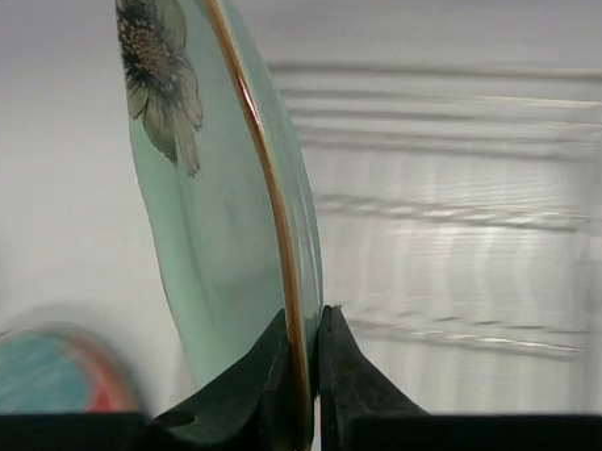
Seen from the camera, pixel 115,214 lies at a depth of 0.551 metres.
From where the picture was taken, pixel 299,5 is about 0.559 metres away.
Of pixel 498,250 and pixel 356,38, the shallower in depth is pixel 498,250.
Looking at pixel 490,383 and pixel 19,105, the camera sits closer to pixel 490,383.
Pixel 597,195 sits 0.428 metres from the camera.
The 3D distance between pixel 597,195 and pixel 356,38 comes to 0.274 metres.
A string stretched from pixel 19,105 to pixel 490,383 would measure 0.591 metres.
